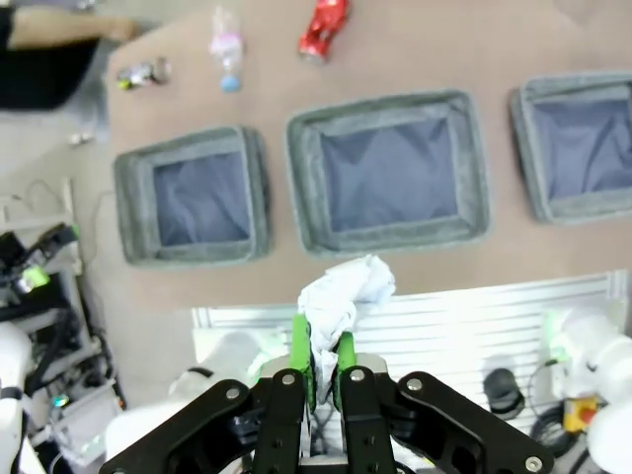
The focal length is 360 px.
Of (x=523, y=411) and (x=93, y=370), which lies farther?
(x=93, y=370)

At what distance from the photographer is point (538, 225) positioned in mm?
517

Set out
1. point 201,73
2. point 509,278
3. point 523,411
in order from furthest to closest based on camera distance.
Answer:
point 523,411, point 201,73, point 509,278

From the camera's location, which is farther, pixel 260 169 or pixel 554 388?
pixel 554 388

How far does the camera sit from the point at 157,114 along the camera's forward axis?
657 millimetres

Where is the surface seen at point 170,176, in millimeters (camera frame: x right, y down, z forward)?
(-281, -136, 662)

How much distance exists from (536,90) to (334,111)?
0.322 metres

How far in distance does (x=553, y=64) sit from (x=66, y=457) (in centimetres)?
288.6

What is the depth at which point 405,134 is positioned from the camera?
54.7 cm

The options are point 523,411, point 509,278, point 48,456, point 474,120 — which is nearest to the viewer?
point 474,120

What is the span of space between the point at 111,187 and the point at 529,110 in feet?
6.488

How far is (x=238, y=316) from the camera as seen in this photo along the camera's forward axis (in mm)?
826

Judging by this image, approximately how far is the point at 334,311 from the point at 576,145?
0.580m

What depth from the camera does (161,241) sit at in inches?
27.15

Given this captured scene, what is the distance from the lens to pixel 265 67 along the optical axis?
1.933ft

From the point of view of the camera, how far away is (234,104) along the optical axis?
61.4 centimetres

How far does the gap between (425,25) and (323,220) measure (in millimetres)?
380

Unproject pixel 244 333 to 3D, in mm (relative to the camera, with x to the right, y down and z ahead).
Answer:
(-164, 206, 828)

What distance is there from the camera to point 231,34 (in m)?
0.553

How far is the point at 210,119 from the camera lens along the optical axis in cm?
63.0

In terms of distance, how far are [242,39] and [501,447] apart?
700 millimetres

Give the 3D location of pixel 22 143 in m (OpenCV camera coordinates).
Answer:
(-2.150, -0.752, 1.961)

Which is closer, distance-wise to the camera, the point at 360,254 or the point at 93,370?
the point at 360,254
